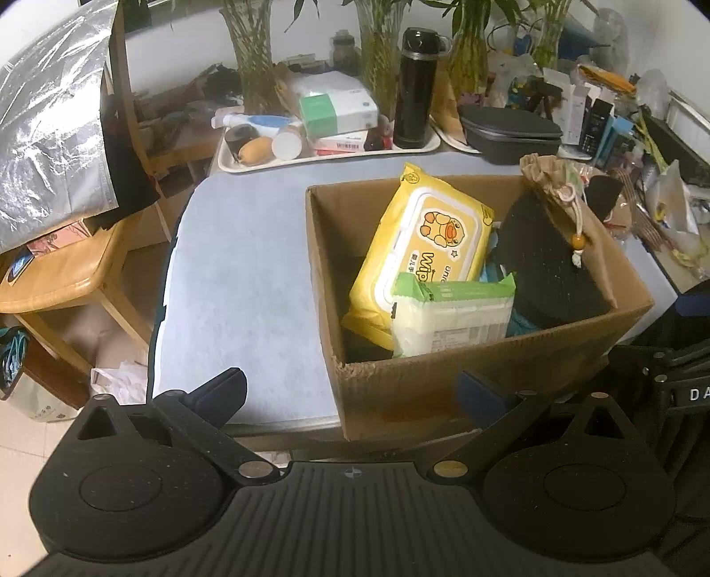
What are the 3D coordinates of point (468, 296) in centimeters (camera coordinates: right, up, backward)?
(7.7, 0.0, -21.0)

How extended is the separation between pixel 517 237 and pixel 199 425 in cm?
25.8

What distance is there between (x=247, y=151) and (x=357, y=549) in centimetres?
59.9

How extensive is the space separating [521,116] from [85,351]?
4.429 feet

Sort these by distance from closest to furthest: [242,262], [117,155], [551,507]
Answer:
1. [551,507]
2. [242,262]
3. [117,155]

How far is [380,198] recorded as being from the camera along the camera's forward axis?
10.71 inches

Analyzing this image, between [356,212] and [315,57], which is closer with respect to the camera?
[356,212]

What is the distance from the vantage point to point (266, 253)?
1.420ft

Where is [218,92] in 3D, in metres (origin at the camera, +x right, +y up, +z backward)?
(-0.384, 0.581, -0.756)

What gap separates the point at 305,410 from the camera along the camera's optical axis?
31.9 centimetres

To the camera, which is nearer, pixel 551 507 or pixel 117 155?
pixel 551 507

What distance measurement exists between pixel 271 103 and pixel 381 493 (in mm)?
722

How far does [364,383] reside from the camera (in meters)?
0.18

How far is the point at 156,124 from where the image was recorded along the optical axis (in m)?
0.79

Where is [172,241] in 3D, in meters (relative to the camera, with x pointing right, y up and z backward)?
(-0.291, 0.088, -0.473)

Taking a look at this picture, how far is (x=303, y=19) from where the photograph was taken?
815 mm

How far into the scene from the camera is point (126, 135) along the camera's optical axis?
1.871 feet

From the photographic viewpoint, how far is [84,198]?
45.1 cm

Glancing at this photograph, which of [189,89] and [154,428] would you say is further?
[189,89]

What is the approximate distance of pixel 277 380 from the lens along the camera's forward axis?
336mm

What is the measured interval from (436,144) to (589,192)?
0.31 meters

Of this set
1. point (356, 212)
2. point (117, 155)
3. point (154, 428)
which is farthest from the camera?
point (117, 155)

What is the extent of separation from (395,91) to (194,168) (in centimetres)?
62.8
